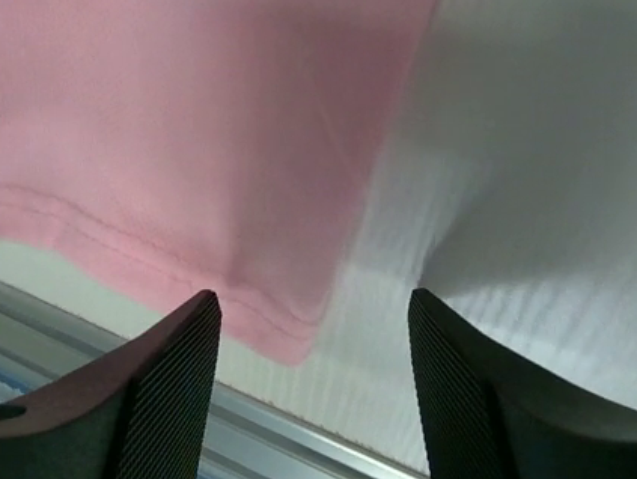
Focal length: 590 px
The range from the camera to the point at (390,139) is 0.130 m.
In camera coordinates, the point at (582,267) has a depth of 0.129 m.
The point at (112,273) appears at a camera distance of 0.184 m.
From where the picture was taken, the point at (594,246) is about 0.125 m away.
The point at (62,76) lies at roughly 0.154 m from the camera.
